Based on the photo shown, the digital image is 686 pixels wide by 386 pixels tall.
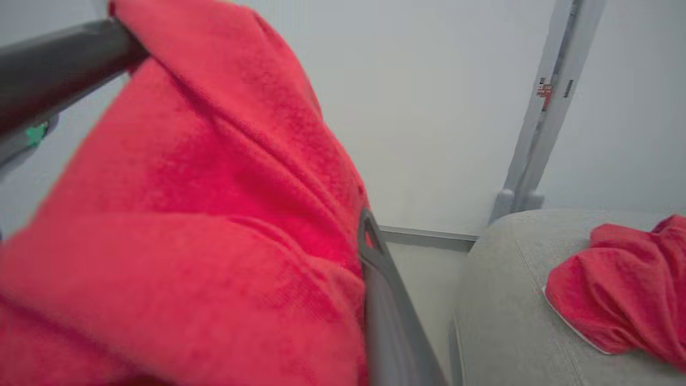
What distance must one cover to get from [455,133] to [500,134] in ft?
0.344

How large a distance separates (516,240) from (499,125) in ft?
1.198

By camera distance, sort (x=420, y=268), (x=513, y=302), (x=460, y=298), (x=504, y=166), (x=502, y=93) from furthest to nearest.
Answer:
(x=420, y=268), (x=504, y=166), (x=502, y=93), (x=460, y=298), (x=513, y=302)

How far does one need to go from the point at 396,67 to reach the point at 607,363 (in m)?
0.622

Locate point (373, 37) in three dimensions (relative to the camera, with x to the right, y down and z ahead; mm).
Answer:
(66, -394, 582)

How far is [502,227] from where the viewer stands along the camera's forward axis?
0.430 metres

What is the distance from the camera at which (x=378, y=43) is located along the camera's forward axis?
0.587m

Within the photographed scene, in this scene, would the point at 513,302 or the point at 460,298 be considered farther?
the point at 460,298

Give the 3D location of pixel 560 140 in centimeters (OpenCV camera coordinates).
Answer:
(51.6, -17.0, 60.6)

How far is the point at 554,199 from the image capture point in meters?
0.683

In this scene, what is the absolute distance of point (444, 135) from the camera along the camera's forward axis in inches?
26.11

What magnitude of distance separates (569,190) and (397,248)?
49.8 cm

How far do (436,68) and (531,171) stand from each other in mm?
356

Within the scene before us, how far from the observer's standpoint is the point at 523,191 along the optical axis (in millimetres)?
690

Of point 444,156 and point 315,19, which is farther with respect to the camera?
point 444,156

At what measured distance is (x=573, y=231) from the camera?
35.0 cm

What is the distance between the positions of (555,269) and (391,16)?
0.572m

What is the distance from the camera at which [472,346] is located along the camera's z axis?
0.397m

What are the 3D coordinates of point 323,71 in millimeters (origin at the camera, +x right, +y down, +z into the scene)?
(-51, -350, 644)

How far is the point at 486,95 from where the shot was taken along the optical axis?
23.40 inches

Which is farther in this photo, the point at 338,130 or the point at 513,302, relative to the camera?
the point at 338,130

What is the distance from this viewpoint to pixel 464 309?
1.514 feet

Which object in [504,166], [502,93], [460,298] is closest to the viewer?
[460,298]
